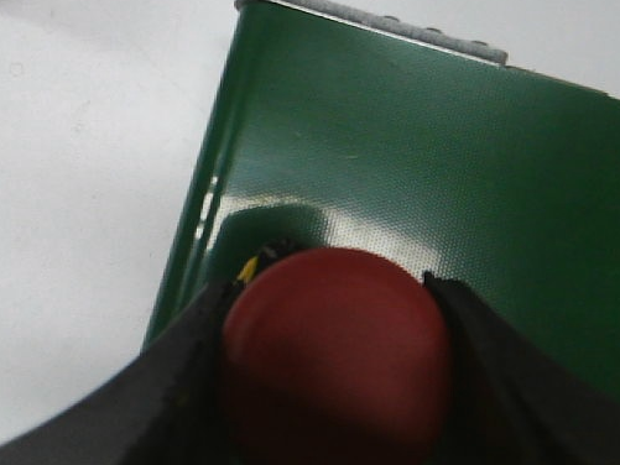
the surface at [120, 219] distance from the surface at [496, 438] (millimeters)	184
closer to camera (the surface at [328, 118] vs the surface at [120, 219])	surface at [328, 118]
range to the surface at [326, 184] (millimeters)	172
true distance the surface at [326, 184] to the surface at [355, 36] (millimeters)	44
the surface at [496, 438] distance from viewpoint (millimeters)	85
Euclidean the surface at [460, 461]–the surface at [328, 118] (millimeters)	101
